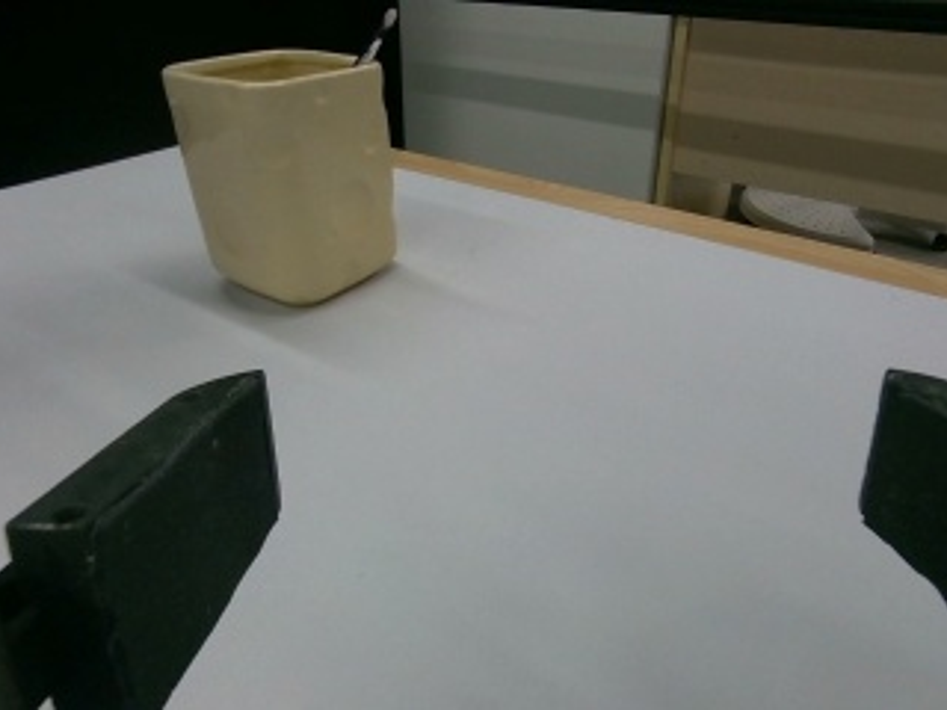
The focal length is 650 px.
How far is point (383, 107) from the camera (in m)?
0.317
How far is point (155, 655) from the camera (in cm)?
6.4
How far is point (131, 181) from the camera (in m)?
0.500
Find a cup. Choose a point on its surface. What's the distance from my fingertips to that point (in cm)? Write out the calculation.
Where the fingertips would meet: at (564, 392), depth ~ 11.2 cm
Cup: at (276, 110), depth ~ 27.1 cm
Forward = object depth - fingertip depth = 27.1 - 11.2 = 15.9 cm
Right of the fingertips ~ -10.9 cm
Down from the fingertips ~ -11.0 cm
Total distance = sqrt(forward**2 + right**2 + down**2) = sqrt(15.9**2 + (-10.9)**2 + (-11.0)**2) = 22.2 cm
